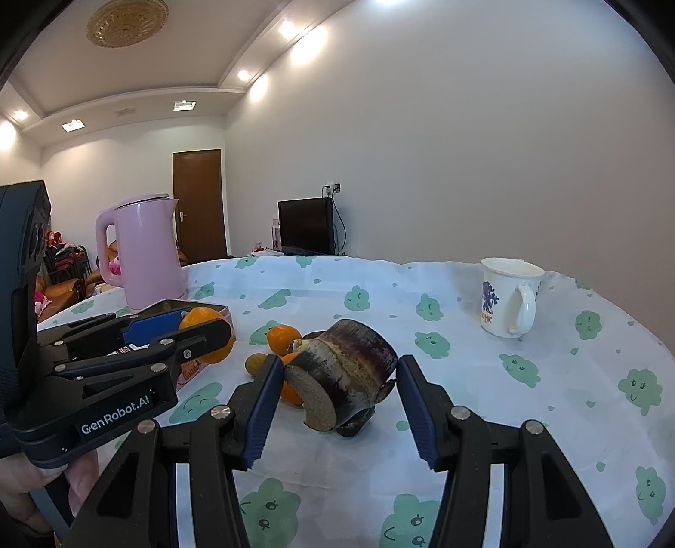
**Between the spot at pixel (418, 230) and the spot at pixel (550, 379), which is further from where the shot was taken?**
the spot at pixel (418, 230)

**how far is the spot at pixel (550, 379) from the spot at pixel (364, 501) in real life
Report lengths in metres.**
roughly 0.24m

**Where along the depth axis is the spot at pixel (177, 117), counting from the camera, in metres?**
roughly 3.31m

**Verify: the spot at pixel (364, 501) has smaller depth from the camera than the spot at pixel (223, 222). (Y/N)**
Y

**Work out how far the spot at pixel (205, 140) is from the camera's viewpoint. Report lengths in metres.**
roughly 3.75m

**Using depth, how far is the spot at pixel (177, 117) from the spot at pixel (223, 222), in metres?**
roughly 2.16m

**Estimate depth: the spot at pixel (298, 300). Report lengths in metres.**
roughly 0.46m

